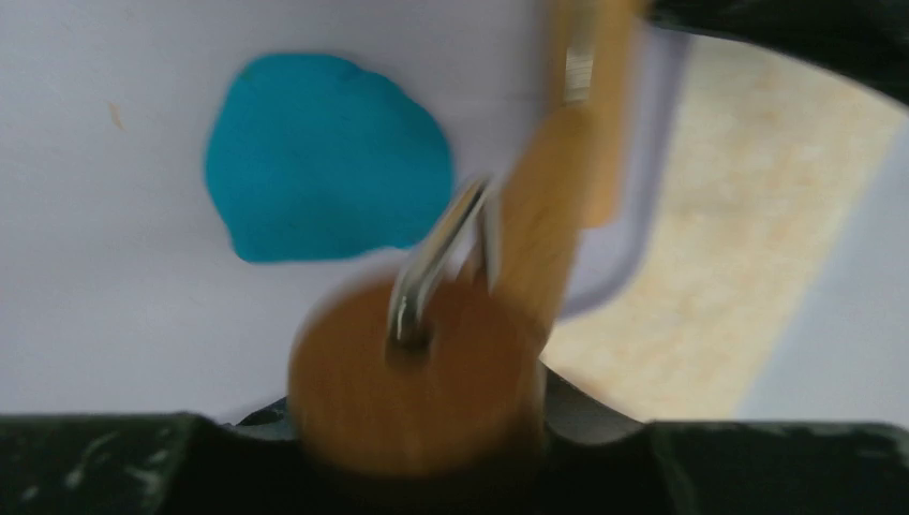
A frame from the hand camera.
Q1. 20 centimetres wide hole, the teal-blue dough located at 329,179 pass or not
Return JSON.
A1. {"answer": true}

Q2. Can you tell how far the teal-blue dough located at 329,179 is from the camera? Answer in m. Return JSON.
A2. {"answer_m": 0.166}

